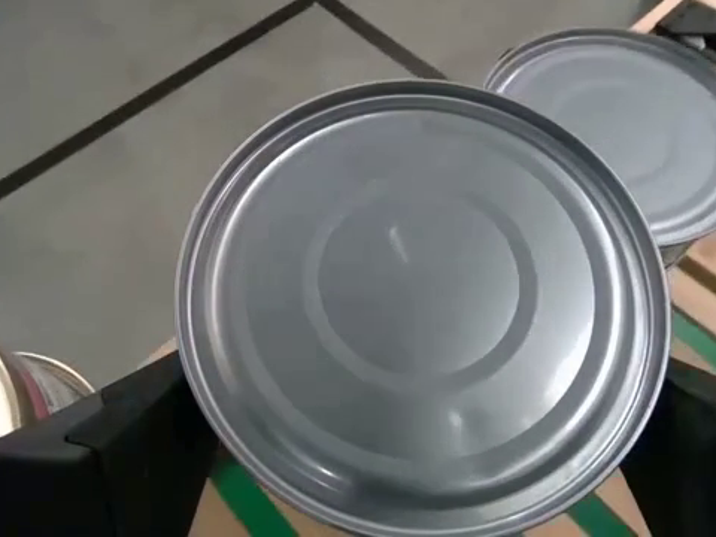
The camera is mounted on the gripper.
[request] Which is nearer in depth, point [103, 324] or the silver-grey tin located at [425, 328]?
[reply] the silver-grey tin located at [425, 328]
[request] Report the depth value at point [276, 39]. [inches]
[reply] 70.7 inches
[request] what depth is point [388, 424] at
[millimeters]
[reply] 76 millimeters
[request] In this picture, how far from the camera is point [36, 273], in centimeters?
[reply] 140.1 centimeters
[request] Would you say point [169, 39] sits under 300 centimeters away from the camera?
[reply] yes
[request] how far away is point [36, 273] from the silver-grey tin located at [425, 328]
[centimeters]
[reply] 162.0 centimeters
